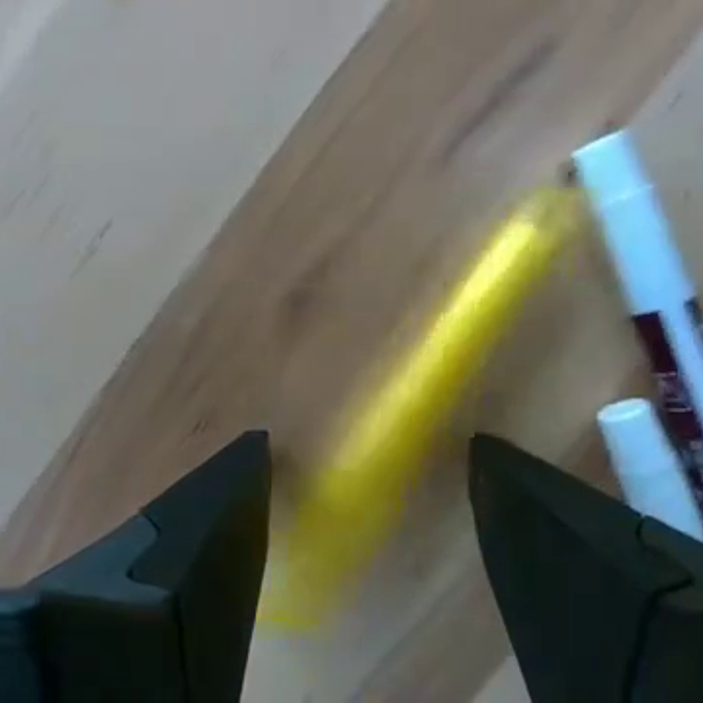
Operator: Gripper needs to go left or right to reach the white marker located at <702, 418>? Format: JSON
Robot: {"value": "right"}
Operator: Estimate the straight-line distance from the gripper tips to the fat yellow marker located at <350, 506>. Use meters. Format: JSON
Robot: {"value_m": 0.009}
